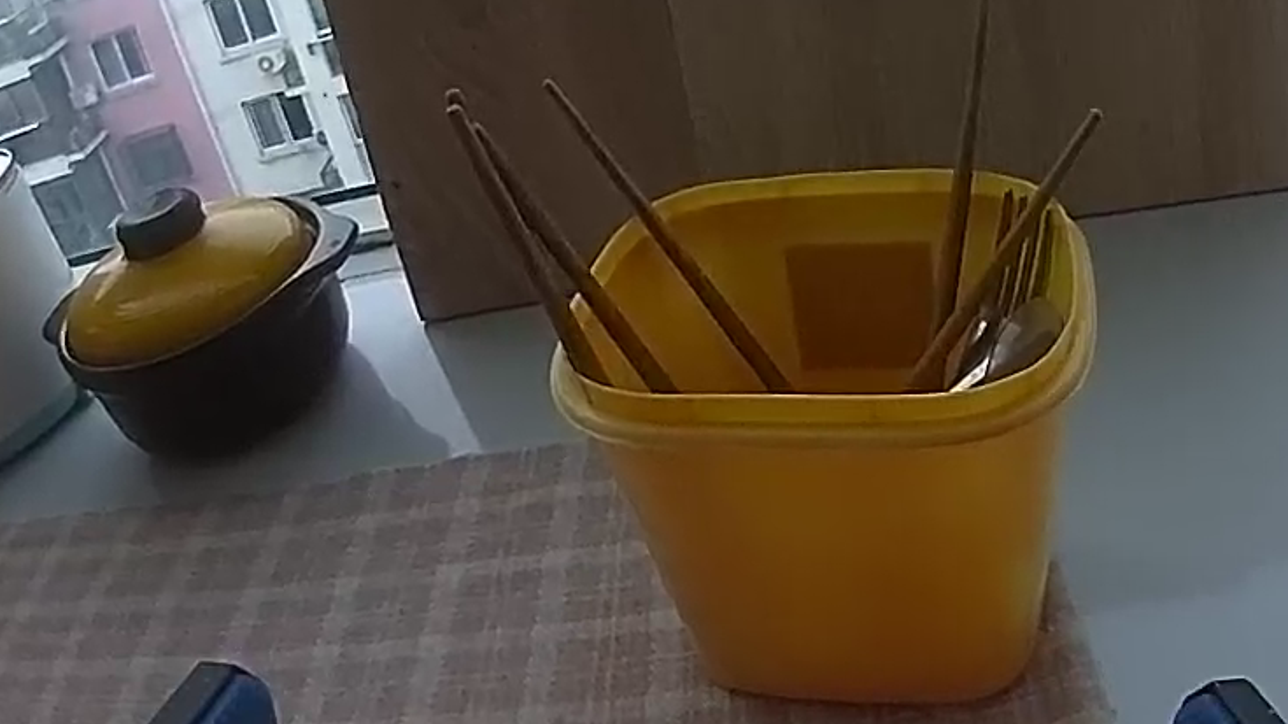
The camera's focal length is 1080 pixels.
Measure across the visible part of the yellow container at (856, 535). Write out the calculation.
Physical size ≈ 17.0 cm
Edges: (822, 174), (822, 698)
Size in pixels = 698 − 174 = 524 px
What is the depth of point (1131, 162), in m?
0.547
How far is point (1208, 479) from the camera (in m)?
0.397
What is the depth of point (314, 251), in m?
0.524
